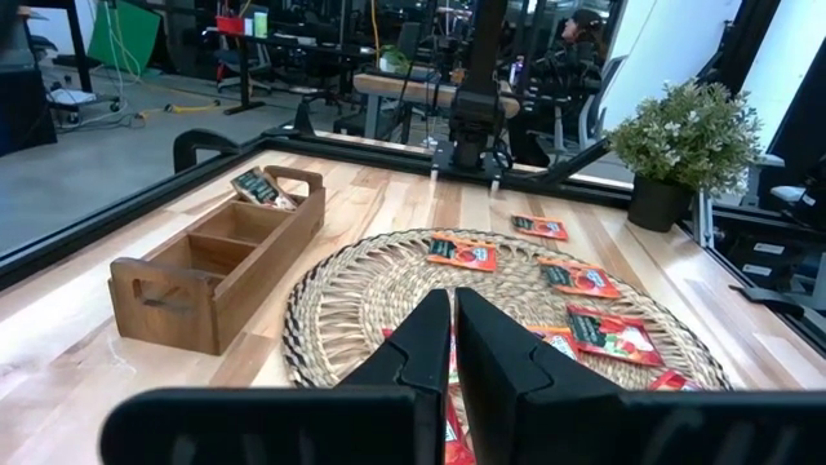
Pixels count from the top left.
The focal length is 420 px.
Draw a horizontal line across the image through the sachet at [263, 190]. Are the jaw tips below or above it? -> below
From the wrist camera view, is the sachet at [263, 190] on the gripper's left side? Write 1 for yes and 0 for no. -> 1
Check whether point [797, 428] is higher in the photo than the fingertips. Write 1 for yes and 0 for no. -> 0
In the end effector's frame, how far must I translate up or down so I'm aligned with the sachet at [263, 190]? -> down by 2.5 inches
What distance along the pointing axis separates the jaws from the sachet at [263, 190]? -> 15.5 inches
